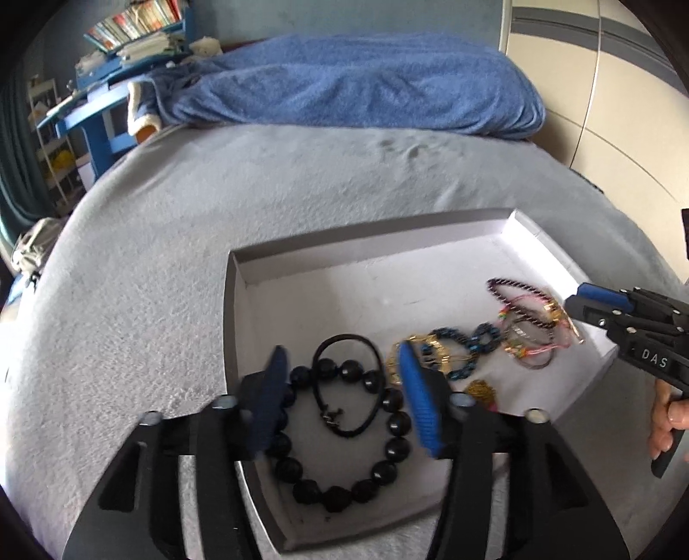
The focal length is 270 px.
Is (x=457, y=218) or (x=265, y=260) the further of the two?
(x=457, y=218)

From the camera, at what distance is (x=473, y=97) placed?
59.0 centimetres

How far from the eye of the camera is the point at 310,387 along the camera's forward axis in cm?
14.7

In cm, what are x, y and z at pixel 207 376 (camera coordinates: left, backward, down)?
(8.9, -14.9, 6.0)

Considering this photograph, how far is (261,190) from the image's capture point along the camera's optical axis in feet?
1.036

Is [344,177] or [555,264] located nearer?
[555,264]

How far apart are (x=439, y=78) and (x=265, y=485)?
0.978 meters

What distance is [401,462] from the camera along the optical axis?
0.118 metres

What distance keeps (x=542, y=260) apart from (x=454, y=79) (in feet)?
2.463

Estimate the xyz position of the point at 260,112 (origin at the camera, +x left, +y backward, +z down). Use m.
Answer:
(0.236, -0.603, -0.483)

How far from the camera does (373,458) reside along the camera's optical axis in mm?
120

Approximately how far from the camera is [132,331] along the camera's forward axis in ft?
0.538

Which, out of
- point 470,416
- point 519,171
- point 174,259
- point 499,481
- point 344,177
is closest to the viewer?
point 470,416

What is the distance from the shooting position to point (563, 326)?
0.175m

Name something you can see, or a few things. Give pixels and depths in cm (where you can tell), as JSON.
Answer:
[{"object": "white tray", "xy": [508, 228], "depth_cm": 25.4}, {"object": "grey bed", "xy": [151, 267], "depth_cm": 21.5}, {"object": "thin black cord bracelet", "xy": [349, 379]}]

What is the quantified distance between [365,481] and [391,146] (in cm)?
52.4

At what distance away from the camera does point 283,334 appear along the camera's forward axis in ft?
0.571

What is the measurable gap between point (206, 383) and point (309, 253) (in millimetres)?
122
